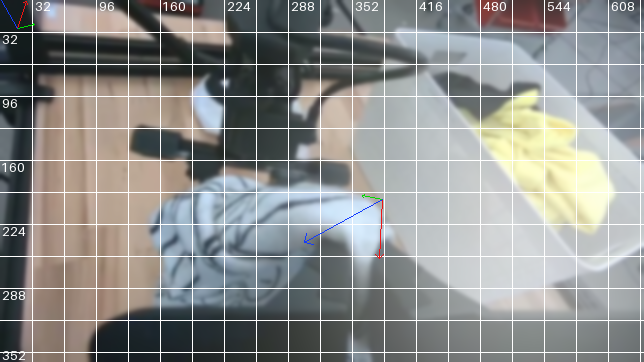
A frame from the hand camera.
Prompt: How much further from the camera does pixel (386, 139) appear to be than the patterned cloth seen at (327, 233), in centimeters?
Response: Approximately 40.1 centimeters

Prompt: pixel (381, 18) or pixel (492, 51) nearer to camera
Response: Pixel (492, 51)

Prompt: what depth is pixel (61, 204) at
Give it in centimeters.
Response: Approximately 38.0 centimeters

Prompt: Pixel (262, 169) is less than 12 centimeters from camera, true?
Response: No

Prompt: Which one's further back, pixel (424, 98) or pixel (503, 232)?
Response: Pixel (424, 98)

